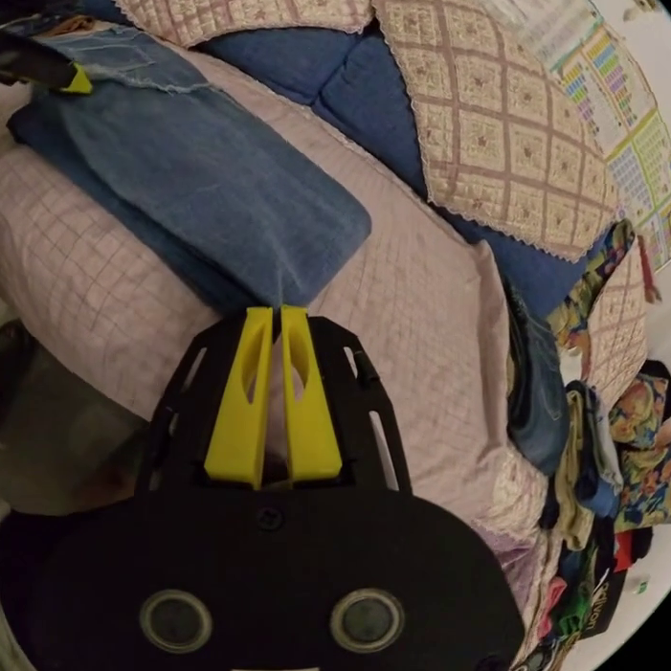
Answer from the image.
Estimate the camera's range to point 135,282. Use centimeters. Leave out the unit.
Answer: 16.5
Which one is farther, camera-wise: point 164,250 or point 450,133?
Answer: point 450,133
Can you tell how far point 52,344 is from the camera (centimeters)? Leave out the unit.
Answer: 16.5
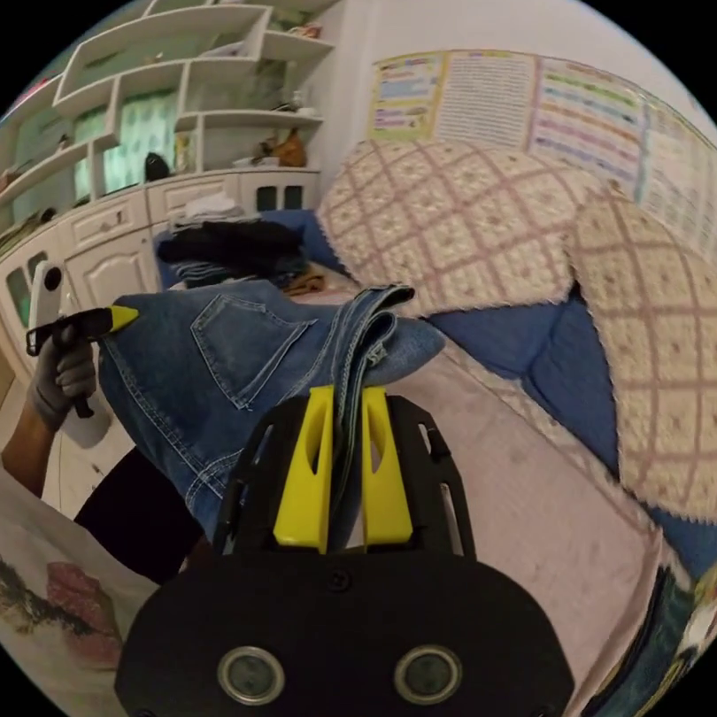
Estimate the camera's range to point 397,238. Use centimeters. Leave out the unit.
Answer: 76.2
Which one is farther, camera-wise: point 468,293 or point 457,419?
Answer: point 468,293
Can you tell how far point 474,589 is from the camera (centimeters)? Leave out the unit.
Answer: 3.6
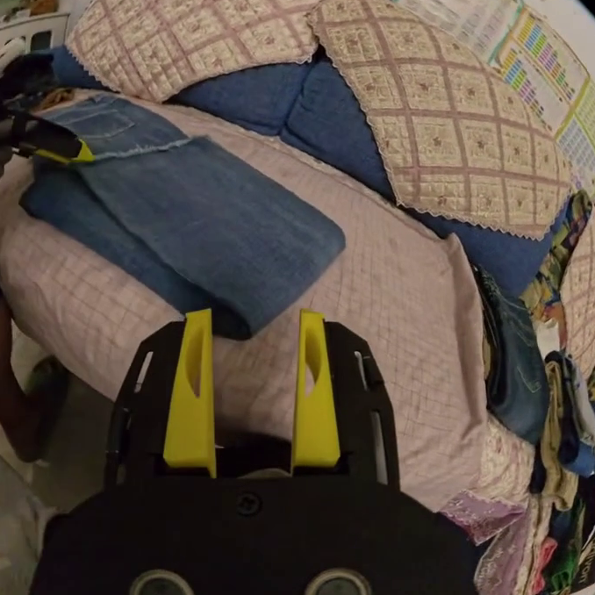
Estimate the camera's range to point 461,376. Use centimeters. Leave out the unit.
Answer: 36.7
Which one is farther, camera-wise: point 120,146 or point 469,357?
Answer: point 469,357
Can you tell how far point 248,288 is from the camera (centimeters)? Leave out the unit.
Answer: 26.7
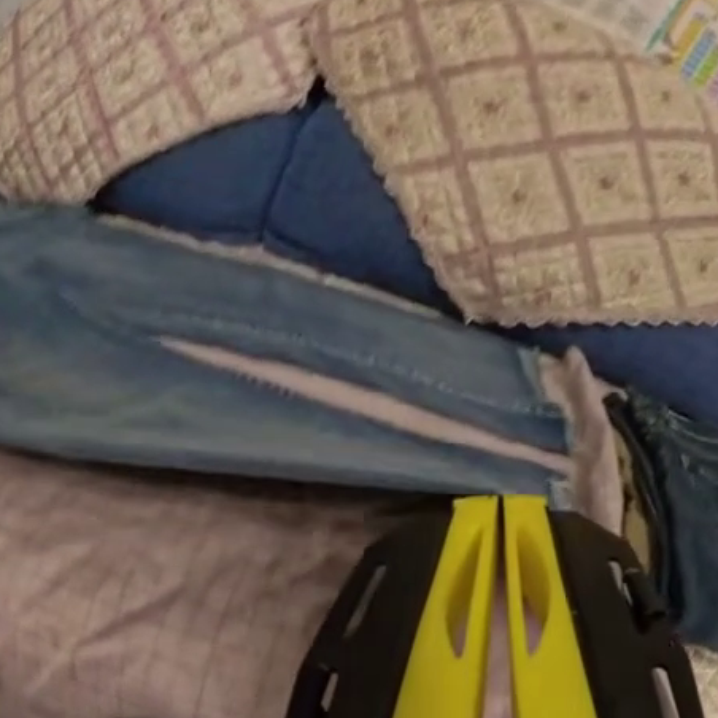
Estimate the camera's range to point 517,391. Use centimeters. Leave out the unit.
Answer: 57.6
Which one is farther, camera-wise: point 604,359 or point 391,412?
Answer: point 604,359
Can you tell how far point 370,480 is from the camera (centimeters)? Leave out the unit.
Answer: 37.1
